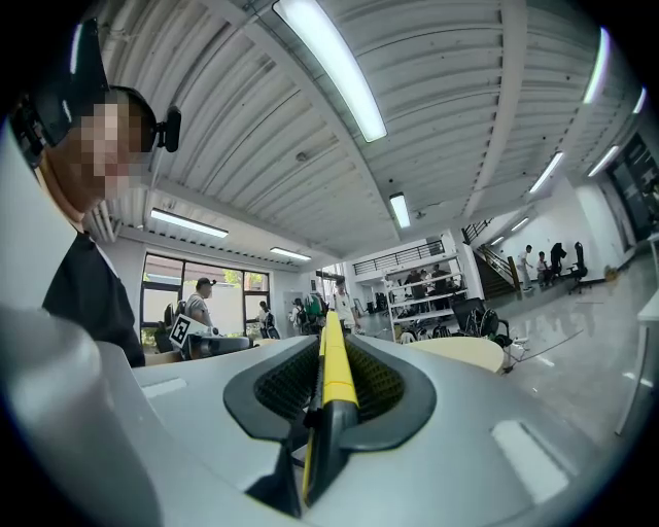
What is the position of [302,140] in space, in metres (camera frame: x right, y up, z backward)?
(-0.317, 1.293, -1.398)

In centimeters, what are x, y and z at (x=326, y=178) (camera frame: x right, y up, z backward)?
(-7.0, 114.8, -199.8)

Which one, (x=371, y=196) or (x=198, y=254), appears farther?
(x=198, y=254)

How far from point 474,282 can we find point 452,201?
6.698 ft

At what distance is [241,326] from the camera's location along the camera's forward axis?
12.759 ft

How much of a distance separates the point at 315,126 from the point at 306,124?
9.6 cm

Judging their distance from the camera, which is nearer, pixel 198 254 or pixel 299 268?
pixel 198 254

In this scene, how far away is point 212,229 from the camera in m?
2.035

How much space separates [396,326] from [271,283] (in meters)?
4.019

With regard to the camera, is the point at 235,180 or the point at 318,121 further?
the point at 235,180

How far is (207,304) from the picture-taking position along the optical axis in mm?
3278

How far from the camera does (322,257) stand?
5.152 metres

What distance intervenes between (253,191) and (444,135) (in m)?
2.650

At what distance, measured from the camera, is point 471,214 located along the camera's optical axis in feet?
9.886

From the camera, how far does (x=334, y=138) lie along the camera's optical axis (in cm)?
142.7

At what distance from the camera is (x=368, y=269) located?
661.3 centimetres

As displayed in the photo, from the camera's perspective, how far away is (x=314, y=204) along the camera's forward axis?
252.9cm

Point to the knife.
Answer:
(335, 383)
